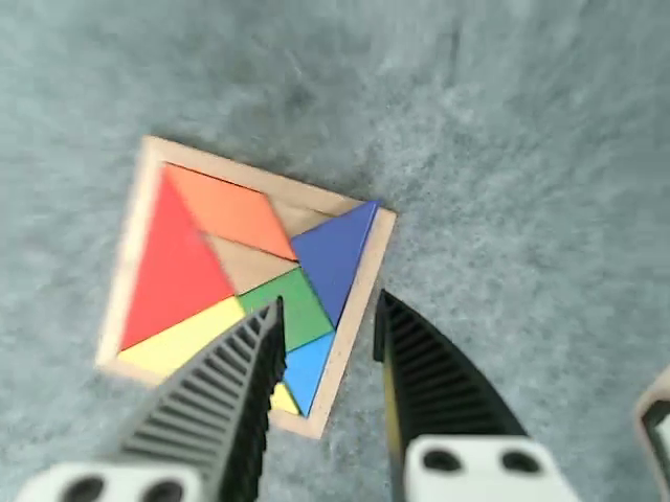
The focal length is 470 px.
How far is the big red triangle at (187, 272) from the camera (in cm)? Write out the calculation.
Physical span ~ 4.6 cm
Endpoints: (140, 261), (229, 282)
Span in the image = sqrt((229 - 140)**2 + (282 - 261)**2) = 91 px
Distance from the camera = focal length * physical span / span in the image = 470 * 4.6 / 91 = 23.8 cm
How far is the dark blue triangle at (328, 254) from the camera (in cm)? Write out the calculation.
Physical span ~ 3.3 cm
Endpoints: (292, 243), (357, 264)
Span in the image = sqrt((357 - 292)**2 + (264 - 243)**2) = 68 px
Distance from the camera = focal length * physical span / span in the image = 470 * 3.3 / 68 = 22.8 cm
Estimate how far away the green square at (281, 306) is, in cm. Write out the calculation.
Physical span ~ 3.6 cm
Endpoints: (269, 281), (301, 345)
Span in the image = sqrt((301 - 269)**2 + (345 - 281)**2) = 72 px
Distance from the camera = focal length * physical span / span in the image = 470 * 3.6 / 72 = 23.5 cm
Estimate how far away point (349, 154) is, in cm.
23.0
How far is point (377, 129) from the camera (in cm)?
22.6
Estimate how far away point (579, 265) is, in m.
0.225
